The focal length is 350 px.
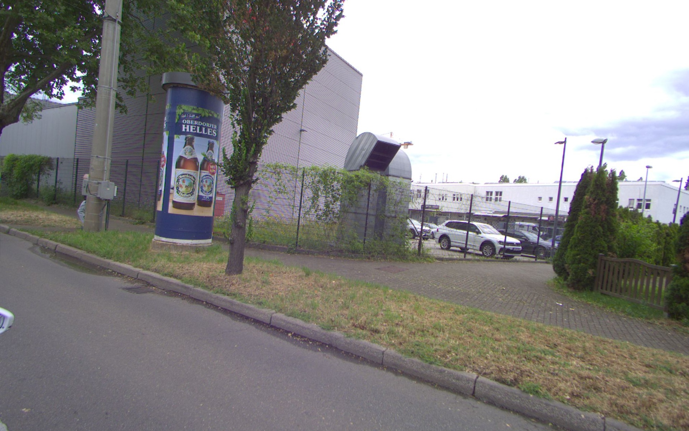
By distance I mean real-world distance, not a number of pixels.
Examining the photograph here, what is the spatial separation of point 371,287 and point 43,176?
23.4 meters

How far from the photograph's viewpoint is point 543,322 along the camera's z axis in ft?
20.5

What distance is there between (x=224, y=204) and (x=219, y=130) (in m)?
10.0

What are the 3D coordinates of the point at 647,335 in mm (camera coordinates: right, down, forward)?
(5269, 1844, 6178)

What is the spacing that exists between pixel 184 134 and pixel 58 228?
6.75m

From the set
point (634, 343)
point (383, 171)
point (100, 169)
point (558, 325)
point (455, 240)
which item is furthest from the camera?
point (455, 240)

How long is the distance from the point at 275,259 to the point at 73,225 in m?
7.96

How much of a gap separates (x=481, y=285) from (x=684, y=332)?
13.1 ft

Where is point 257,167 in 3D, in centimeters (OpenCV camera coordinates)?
(-167, -104, 666)

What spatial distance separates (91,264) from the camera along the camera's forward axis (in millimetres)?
7711

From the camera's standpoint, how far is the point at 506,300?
7866 mm

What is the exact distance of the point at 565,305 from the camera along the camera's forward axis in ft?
26.5

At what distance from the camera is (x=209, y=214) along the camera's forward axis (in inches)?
355

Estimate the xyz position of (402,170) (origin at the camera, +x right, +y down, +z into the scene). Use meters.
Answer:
(2.21, -2.06, 13.96)

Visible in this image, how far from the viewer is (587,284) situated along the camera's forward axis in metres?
9.52

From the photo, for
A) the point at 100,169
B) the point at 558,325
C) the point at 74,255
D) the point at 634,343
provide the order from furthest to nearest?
the point at 100,169
the point at 74,255
the point at 558,325
the point at 634,343

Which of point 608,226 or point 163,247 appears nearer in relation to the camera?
point 163,247

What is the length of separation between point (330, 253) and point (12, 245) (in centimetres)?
832

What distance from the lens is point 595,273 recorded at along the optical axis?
9.35 metres

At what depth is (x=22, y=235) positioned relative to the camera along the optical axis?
9.96 metres

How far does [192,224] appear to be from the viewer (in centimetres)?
869

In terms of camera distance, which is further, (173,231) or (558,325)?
(173,231)

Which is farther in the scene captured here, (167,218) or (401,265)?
(401,265)
